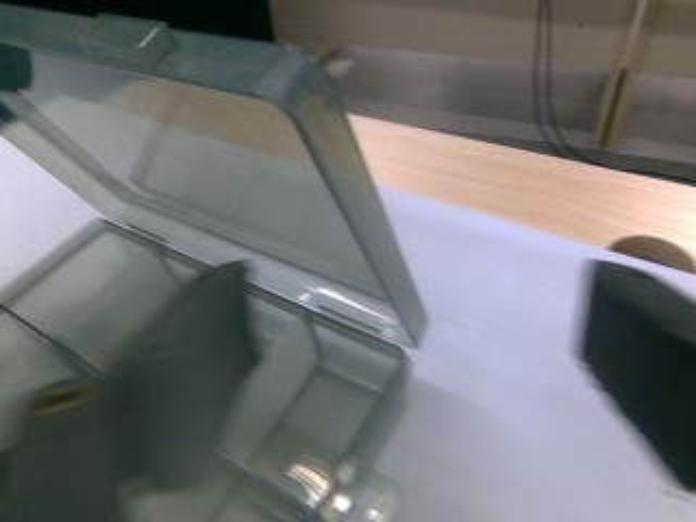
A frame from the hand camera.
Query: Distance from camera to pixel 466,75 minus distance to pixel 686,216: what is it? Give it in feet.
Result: It's 4.3 feet deeper.
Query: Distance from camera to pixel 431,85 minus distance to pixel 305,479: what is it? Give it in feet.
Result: It's 4.9 feet deeper.
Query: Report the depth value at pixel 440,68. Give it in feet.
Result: The camera is 5.4 feet from pixel 440,68.
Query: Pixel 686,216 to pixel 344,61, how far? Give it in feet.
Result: Straight line: 5.8 feet.
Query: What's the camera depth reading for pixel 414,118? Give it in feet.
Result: I'd say 5.5 feet.
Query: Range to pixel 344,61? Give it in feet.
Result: About 6.1 feet.
